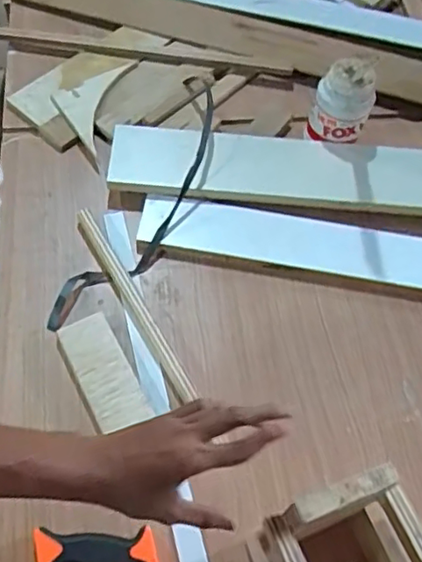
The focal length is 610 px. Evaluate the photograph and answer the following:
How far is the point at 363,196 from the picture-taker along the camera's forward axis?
0.842 metres

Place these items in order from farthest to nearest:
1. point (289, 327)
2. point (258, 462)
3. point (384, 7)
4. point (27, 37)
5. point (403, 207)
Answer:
point (384, 7), point (27, 37), point (403, 207), point (289, 327), point (258, 462)

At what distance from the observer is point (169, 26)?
1042 millimetres

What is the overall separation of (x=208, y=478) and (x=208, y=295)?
8.87 inches

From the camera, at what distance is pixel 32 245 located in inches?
30.64

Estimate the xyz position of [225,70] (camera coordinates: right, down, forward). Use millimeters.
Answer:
(23, -340, 969)

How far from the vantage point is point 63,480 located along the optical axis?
460 millimetres

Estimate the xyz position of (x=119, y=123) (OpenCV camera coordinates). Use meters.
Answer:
(-0.134, -0.232, 0.876)

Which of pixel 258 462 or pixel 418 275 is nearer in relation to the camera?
pixel 258 462

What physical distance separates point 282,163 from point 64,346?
0.388 meters

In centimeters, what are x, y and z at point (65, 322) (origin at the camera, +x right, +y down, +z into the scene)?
(-17.4, 4.9, 72.3)

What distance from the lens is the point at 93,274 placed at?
76.5 cm

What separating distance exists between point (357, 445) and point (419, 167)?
412 millimetres

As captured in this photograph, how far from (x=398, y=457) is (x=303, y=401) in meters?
0.117

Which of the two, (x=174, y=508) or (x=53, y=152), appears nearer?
(x=174, y=508)

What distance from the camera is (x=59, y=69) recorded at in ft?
3.047

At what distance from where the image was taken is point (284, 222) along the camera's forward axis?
82.3 centimetres

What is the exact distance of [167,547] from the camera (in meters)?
0.611

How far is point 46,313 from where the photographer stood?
2.395 ft

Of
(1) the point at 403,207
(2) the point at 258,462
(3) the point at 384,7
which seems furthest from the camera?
(3) the point at 384,7

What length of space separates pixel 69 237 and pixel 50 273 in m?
0.058

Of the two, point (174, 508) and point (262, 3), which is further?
point (262, 3)

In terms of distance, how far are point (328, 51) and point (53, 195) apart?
0.508 m
